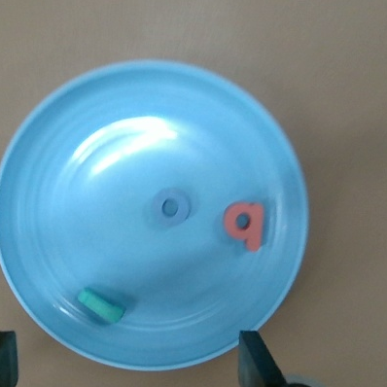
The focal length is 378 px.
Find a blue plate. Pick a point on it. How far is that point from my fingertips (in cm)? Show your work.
Where the fingertips would meet: at (129, 339), depth ≈ 16.4 cm
Blue plate: at (61, 163), depth ≈ 24.9 cm
Forward = object depth - fingertip depth = 24.9 - 16.4 = 8.5 cm
Right of the fingertips ≈ -5.0 cm
Down from the fingertips ≈ -8.4 cm
Straight-line distance = √(forward² + right² + down²) = √(8.5² + (-5.0)² + (-8.4)²) = 13.0 cm
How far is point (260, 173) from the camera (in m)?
0.243
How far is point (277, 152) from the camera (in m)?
0.233
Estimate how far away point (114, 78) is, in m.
0.231
